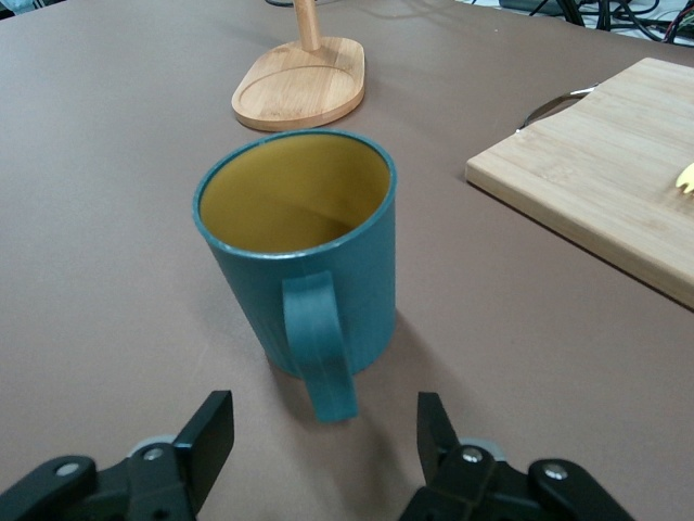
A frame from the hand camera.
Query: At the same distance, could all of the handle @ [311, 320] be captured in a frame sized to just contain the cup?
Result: yes
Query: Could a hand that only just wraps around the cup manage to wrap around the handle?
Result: yes
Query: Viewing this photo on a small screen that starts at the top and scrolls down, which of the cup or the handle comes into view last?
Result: the handle
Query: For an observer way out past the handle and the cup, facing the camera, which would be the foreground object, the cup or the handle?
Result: the cup
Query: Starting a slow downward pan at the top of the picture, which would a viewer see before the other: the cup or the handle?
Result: the cup
